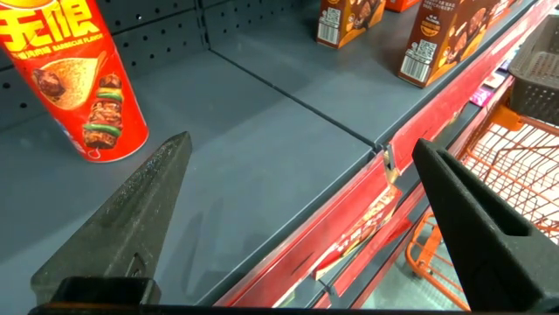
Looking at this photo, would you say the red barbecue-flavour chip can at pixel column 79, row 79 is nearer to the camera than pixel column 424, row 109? yes
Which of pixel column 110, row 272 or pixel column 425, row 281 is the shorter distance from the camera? pixel column 110, row 272
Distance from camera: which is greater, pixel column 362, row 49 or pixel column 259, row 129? pixel column 362, row 49
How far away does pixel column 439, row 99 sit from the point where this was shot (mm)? 344 mm
